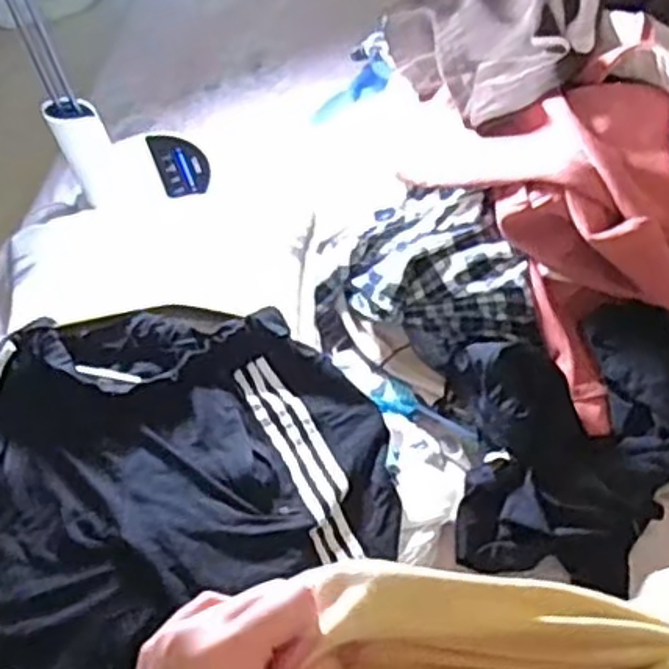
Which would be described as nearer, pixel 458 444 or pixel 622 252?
pixel 622 252

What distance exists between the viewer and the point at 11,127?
6.383ft

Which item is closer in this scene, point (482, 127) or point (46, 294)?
point (482, 127)

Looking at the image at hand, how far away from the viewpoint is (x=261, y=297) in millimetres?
1080

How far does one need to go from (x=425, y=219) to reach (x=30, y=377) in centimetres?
45.5

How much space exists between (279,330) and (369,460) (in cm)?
17.3

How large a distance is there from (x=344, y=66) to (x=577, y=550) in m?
0.766

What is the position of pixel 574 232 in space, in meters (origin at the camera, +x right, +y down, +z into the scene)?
(0.245, -0.104, 0.908)

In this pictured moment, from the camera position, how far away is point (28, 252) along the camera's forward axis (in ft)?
3.725

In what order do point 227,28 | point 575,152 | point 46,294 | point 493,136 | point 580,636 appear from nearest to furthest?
1. point 580,636
2. point 575,152
3. point 493,136
4. point 46,294
5. point 227,28

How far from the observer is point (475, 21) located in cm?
109.8

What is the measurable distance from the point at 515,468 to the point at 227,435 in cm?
30.1

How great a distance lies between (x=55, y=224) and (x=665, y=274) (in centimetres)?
75.7

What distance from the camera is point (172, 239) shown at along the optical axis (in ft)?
3.741

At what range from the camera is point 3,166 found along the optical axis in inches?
75.88

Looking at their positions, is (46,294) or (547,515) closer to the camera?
(547,515)

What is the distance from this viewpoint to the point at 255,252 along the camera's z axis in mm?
1109

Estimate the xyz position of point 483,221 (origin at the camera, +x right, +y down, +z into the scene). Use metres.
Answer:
(0.166, -0.125, 0.991)

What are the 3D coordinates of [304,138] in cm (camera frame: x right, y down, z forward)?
(-4.1, -26.5, 122.2)

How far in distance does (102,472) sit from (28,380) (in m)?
0.126

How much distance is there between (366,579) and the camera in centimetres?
37.7

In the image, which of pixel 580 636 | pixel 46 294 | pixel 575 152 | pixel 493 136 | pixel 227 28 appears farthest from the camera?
pixel 227 28

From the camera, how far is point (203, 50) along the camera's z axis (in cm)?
142.3
